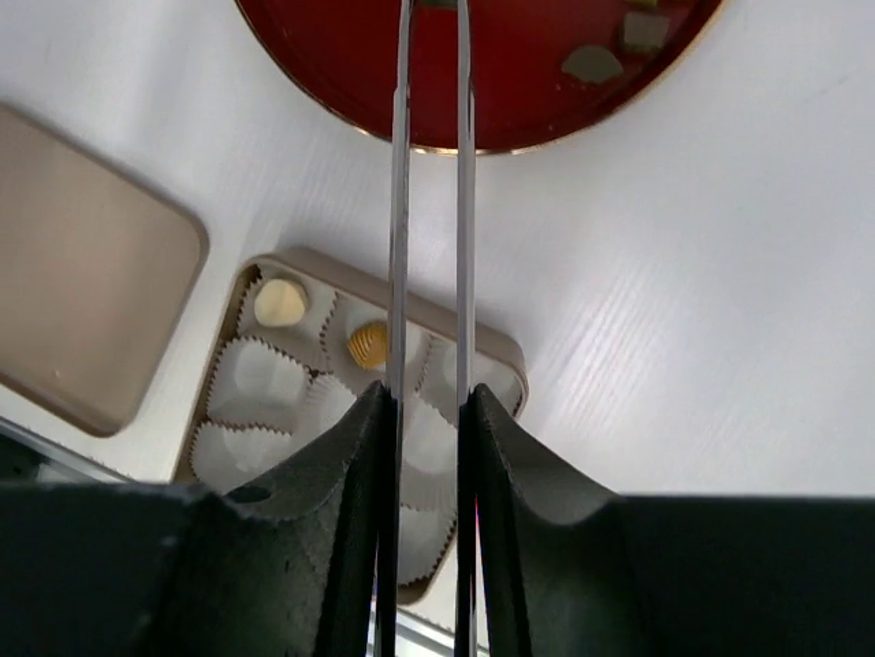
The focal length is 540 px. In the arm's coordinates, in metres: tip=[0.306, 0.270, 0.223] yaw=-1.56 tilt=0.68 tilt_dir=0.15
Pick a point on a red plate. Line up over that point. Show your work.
Red plate: pixel (335, 47)
Spot straight below the gripper: (470, 294)
Error right in the image ≈ -0.082 m
Error up in the image ≈ 0.148 m
Image right, in the arm's axes = (cos(yaw), sin(yaw)) = (cos(-1.56), sin(-1.56)) = (0.011, -1.000)
Image up, in the arm's axes = (-sin(yaw), cos(yaw)) = (1.000, 0.011)
Move = error right × image right + error up × image up = -0.082 × (0.011, -1.000) + 0.148 × (1.000, 0.011) = (0.147, 0.084) m
Goal = tip + move = (0.306, 0.270) + (0.147, 0.084) = (0.453, 0.354) m
Length of the move = √(0.147² + 0.084²) = 0.169 m
Lined up already (within 0.02 m)? 0.169 ≥ 0.02, so no
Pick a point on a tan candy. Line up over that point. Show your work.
Tan candy: pixel (369, 341)
Spot straight below the gripper: (470, 294)
Error right in the image ≈ -0.063 m
Error up in the image ≈ -0.030 m
Image right, in the arm's axes = (cos(yaw), sin(yaw)) = (cos(-1.56), sin(-1.56)) = (0.011, -1.000)
Image up, in the arm's axes = (-sin(yaw), cos(yaw)) = (1.000, 0.011)
Move = error right × image right + error up × image up = -0.063 × (0.011, -1.000) + (-0.030) × (1.000, 0.011) = (-0.031, 0.063) m
Goal = tip + move = (0.306, 0.270) + (-0.031, 0.063) = (0.275, 0.333) m
Length of the move = √((-0.031)² + 0.063²) = 0.070 m
Lined up already (within 0.02 m)? 0.070 ≥ 0.02, so no
